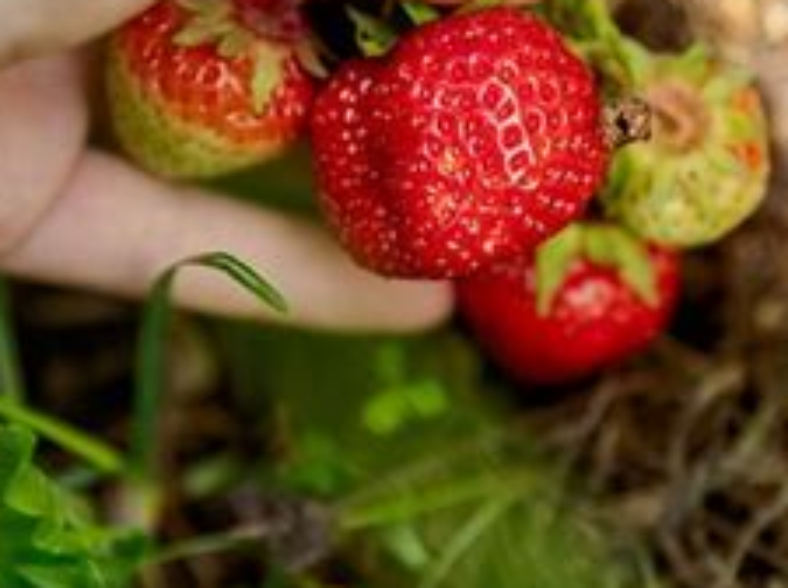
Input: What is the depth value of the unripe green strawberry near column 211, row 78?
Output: 48.9 centimetres
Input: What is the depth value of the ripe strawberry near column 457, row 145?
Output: 47.2 centimetres
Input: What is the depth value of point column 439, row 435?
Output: 55.6 centimetres
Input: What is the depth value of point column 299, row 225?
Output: 54.0 centimetres
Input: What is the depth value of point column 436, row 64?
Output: 47.3 centimetres
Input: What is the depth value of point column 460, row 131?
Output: 47.2 centimetres
